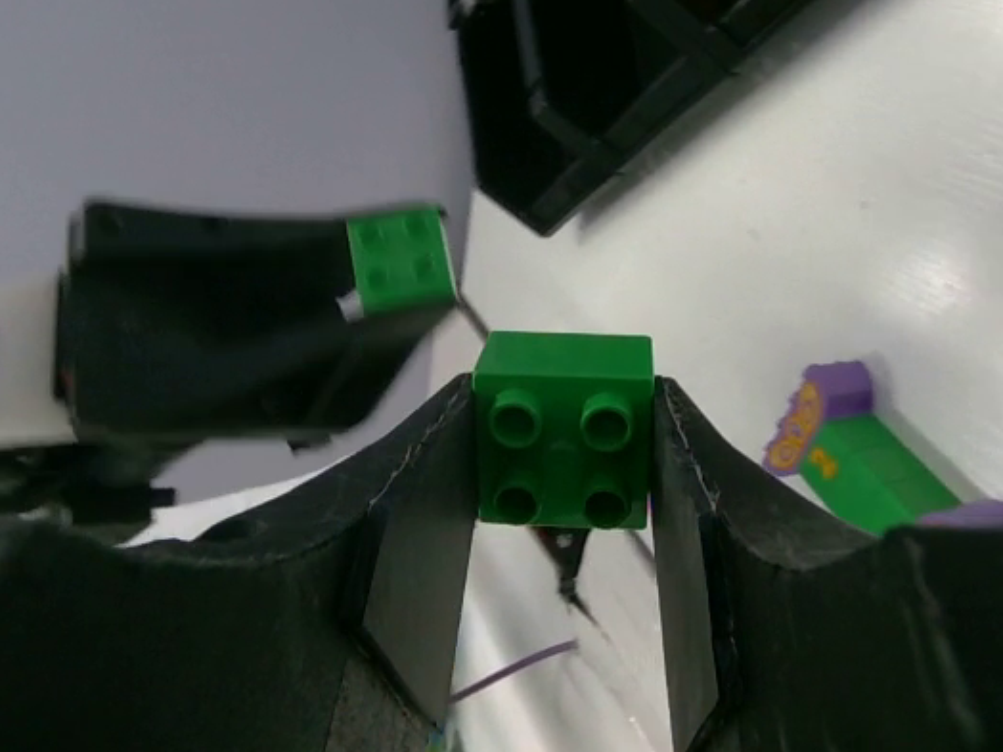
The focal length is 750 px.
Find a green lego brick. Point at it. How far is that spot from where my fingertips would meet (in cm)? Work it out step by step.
Where the fingertips would meet: pixel (566, 391), depth ≈ 14.9 cm
Green lego brick: pixel (563, 398), depth ≈ 13.1 cm
Ahead = object depth − fingertip depth = 13.1 − 14.9 = -1.8 cm
Right of the fingertips ≈ 0.0 cm
Down from the fingertips ≈ -0.1 cm
Straight-line distance = √(ahead² + right² + down²) = √((-1.8)² + 0.0² + (-0.1)²) = 1.8 cm
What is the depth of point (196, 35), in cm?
66.3
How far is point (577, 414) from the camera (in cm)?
13.1
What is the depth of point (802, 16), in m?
0.373
